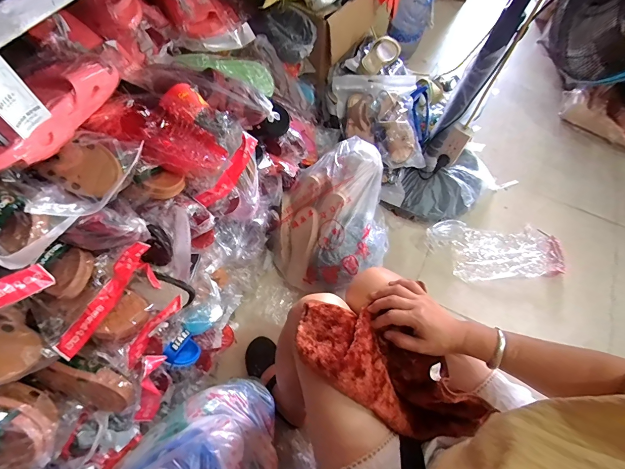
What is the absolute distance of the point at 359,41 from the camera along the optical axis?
1.136m

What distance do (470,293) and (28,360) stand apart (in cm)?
108.0

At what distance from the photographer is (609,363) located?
0.386 meters

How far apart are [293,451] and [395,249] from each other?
648 millimetres

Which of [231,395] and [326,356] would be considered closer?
[326,356]

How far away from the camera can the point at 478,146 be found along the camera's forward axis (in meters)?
1.207

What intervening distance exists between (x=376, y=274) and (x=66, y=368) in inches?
20.68

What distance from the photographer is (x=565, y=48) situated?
0.825m

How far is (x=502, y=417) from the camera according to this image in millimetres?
298

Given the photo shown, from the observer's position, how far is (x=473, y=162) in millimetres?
1220

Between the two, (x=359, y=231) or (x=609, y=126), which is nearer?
(x=359, y=231)

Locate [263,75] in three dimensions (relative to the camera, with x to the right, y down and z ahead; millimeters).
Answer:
(-133, -435, 867)

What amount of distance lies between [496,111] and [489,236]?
0.523m

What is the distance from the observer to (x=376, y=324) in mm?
488

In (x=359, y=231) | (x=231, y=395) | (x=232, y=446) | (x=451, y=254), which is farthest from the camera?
(x=451, y=254)

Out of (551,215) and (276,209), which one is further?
(551,215)

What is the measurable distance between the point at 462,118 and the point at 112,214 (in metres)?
0.935

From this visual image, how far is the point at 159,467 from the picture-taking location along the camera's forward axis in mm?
514

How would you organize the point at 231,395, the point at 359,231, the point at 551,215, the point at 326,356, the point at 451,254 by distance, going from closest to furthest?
the point at 326,356 → the point at 231,395 → the point at 359,231 → the point at 451,254 → the point at 551,215

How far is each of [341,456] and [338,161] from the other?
2.298ft

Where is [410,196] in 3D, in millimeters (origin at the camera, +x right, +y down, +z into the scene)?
(337, -132, 1097)

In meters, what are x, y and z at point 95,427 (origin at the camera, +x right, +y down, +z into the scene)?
(-0.402, 0.357, 0.588)

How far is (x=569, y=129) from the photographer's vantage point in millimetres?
1437
